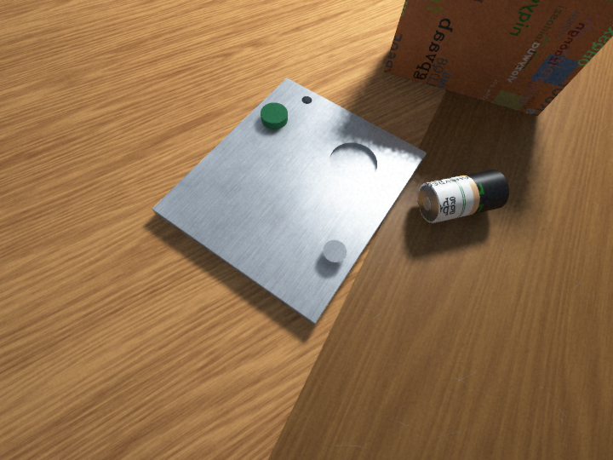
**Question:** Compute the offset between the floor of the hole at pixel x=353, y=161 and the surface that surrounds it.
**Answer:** 0.4 cm

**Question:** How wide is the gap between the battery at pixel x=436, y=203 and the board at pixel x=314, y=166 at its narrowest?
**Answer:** 1.2 cm

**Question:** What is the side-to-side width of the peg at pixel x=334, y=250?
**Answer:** 1.8 cm

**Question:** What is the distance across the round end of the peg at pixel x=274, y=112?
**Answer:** 2.5 cm

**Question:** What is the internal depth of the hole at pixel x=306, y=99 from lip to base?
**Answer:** 0.7 cm

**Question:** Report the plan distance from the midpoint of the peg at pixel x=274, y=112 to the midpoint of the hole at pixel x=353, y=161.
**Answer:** 8.5 cm

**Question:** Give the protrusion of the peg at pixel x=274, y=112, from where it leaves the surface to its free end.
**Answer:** 0.8 cm

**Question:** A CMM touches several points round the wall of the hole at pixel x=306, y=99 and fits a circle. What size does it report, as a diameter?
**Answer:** 1.0 cm

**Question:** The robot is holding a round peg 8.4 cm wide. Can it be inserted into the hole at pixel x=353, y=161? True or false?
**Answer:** false

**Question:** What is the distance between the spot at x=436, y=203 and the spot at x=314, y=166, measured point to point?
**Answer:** 10.4 cm

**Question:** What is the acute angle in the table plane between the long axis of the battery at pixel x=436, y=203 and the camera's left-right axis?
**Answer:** 15 deg

